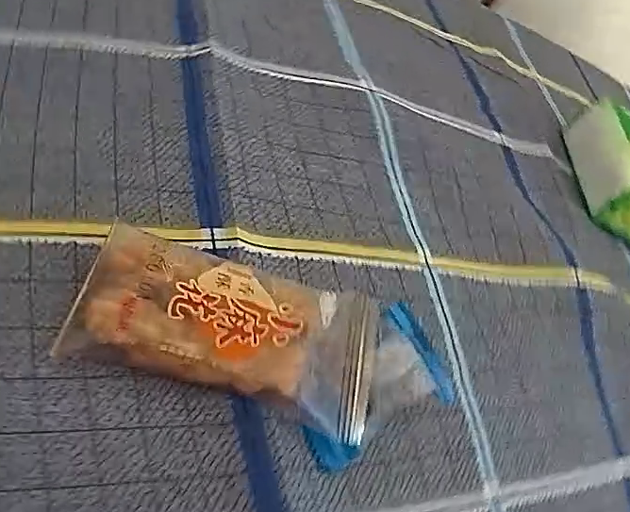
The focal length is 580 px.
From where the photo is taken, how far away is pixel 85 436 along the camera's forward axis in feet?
0.524

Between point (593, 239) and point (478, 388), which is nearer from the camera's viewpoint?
point (478, 388)

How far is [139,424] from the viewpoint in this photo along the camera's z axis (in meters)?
0.169

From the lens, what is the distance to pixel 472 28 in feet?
1.468

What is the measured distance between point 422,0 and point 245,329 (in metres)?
0.357

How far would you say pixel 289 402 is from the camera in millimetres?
186

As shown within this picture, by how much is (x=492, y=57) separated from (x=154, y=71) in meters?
0.286

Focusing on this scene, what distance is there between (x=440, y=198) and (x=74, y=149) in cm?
17.9

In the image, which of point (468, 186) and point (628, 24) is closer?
point (468, 186)

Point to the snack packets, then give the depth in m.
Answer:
[207,327], 0.177 m

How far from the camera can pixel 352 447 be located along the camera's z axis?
19.3 cm

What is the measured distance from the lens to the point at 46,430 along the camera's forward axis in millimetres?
155

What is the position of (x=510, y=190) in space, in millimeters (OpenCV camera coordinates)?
(115, -42, 334)

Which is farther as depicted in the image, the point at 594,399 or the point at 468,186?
the point at 468,186

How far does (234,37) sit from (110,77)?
75 mm

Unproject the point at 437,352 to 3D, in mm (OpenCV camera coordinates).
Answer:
(52, 40, 241)

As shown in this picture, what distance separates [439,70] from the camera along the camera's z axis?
37.7 centimetres

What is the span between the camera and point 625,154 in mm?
358
